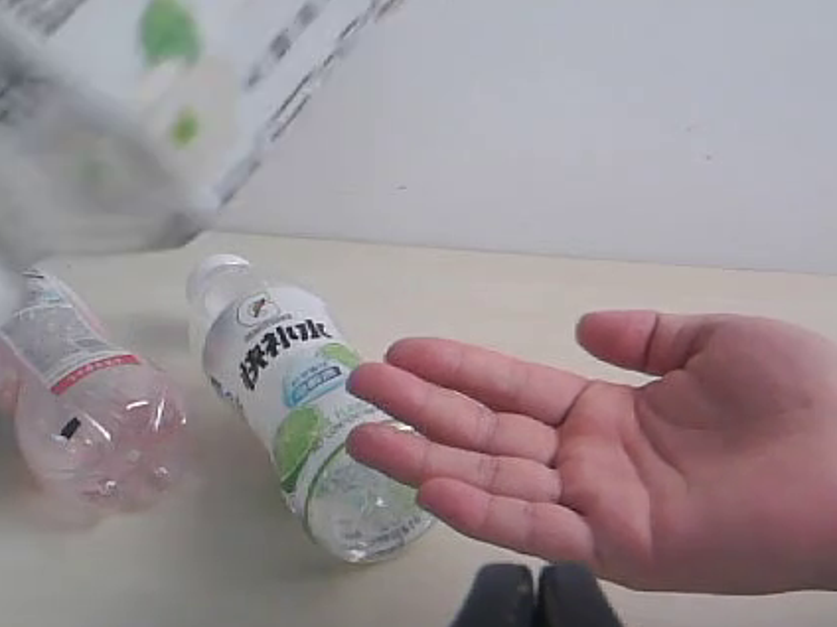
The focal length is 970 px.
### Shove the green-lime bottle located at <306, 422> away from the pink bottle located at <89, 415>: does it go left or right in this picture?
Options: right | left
right

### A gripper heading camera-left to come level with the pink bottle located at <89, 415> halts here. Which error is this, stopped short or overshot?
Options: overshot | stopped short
stopped short

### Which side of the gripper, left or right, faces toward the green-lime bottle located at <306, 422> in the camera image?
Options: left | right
left

